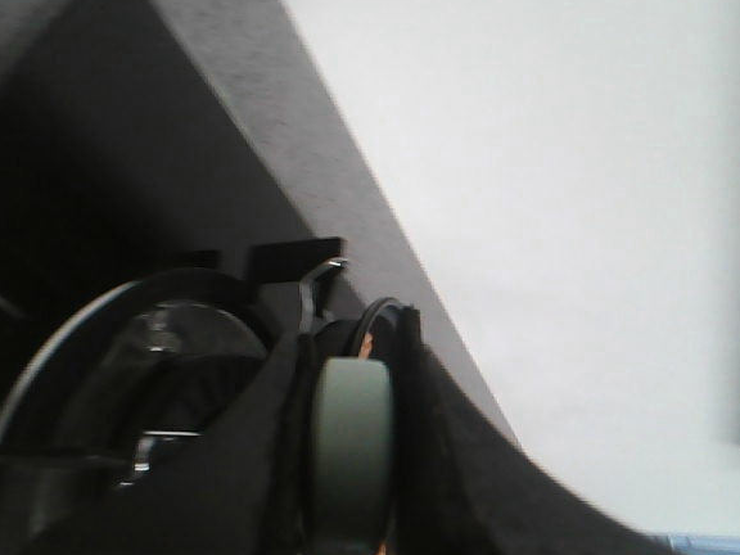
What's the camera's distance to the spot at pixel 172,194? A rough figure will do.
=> Roughly 278 millimetres.
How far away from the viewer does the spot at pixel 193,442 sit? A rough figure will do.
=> Roughly 81 millimetres.
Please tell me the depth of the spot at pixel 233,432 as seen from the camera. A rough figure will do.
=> Roughly 84 millimetres.
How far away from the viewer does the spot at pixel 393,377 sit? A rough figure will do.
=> Roughly 118 millimetres.
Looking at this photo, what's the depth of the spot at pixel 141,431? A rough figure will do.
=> Roughly 212 millimetres.
